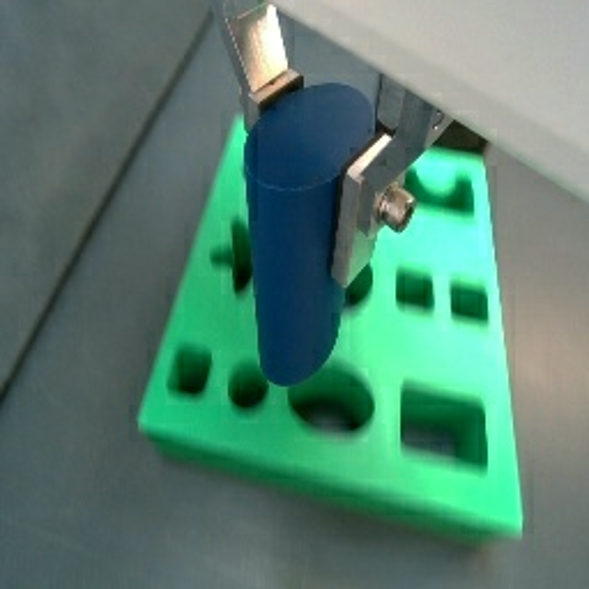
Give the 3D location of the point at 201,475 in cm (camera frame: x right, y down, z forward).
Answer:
(-6.2, 9.6, 25.7)

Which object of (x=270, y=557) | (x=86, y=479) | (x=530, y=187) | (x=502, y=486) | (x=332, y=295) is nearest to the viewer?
(x=332, y=295)

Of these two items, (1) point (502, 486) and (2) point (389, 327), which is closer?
(1) point (502, 486)

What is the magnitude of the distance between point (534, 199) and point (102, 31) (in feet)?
1.527

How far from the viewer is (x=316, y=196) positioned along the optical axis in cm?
11.4

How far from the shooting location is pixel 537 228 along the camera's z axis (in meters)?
0.351

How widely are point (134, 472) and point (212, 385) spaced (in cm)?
8.5

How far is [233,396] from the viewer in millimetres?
248

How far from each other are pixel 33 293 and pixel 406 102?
325mm

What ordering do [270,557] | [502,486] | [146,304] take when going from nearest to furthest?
[502,486], [270,557], [146,304]

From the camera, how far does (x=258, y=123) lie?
5.04 inches

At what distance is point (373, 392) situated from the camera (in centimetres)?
23.1

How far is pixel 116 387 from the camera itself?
0.284 metres

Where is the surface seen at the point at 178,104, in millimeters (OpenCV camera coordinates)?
(-132, -174, 433)

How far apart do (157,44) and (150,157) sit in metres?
0.120

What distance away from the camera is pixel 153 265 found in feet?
1.092

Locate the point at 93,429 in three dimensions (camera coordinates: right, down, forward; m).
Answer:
(-0.147, 0.075, 0.270)

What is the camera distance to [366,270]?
0.278 meters

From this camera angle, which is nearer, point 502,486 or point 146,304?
point 502,486

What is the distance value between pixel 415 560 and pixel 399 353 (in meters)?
0.102

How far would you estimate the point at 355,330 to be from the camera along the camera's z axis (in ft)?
0.818

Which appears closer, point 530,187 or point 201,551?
point 201,551

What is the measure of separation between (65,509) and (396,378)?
0.236 m
